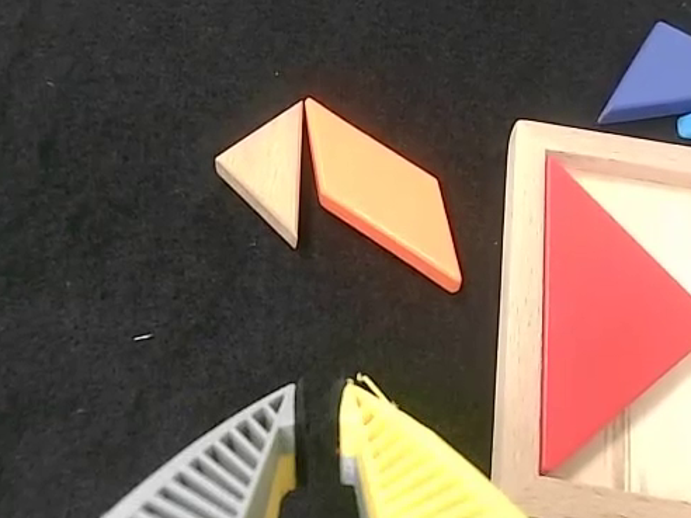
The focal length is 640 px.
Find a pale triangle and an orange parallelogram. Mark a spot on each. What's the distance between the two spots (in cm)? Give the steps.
Pale triangle: at (270, 164), depth ≈ 19.0 cm
Orange parallelogram: at (384, 190), depth ≈ 18.5 cm
Offset across the image ≈ 3.5 cm
Depth offset = 19.0 - 18.5 = 0.5 cm
Total distance = √(offset across the image² + depth offset²) = √(3.5² + 0.5²) = 3.5 cm
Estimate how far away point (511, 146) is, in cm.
20.1
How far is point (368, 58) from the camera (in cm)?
21.4
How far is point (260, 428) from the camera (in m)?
0.122
